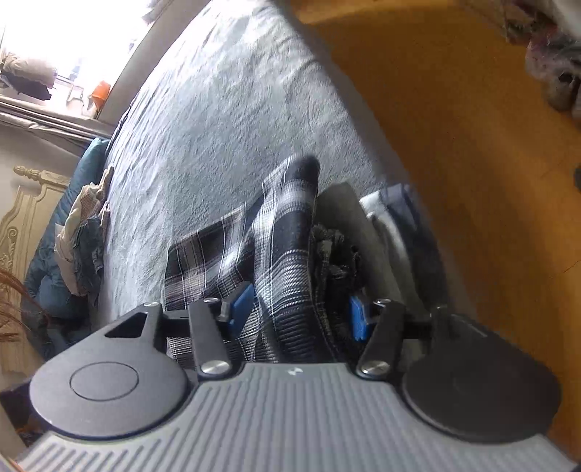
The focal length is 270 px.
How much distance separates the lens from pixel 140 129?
0.949 meters

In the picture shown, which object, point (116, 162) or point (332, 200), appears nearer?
point (332, 200)

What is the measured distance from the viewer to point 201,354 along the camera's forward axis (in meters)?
0.064

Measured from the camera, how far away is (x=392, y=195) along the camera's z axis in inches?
9.50

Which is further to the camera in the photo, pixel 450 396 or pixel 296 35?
pixel 296 35

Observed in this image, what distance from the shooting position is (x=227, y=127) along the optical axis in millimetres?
497

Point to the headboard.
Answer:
[25,211]

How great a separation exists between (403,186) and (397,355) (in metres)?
0.213

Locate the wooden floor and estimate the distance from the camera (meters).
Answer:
(472, 163), 0.668 meters

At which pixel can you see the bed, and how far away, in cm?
[225, 120], 50.8 cm

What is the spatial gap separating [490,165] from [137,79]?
7.989 feet

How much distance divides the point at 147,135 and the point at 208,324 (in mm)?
987

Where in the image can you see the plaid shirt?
(287, 247)

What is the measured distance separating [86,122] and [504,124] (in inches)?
114.55

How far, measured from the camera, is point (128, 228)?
766mm

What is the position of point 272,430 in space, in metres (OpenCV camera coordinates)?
(-0.004, 0.039, 0.042)

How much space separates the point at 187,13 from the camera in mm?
1386

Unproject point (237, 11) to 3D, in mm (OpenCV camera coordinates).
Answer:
(-185, -734, 680)

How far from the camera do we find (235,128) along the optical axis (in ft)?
1.573

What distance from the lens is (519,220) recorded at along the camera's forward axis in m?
0.557

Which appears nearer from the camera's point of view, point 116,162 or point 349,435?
point 349,435
